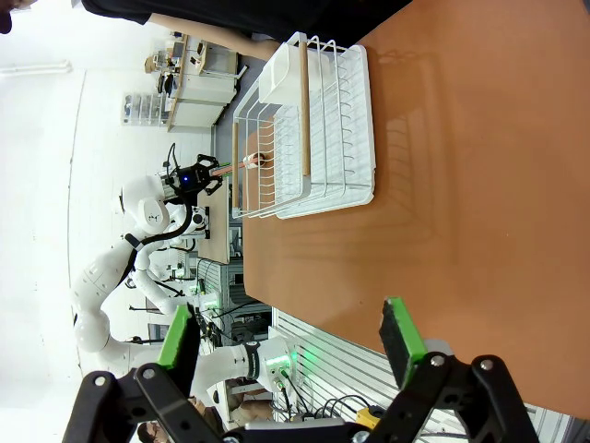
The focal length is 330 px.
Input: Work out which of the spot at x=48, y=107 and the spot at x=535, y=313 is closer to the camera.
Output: the spot at x=535, y=313
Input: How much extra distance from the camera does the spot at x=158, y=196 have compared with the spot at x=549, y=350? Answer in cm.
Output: 63.4 cm
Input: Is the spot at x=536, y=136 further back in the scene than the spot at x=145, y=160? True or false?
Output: false
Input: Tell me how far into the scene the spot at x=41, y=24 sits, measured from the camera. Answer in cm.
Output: 238.9 cm
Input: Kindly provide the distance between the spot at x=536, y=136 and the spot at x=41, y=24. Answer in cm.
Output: 429.9 cm
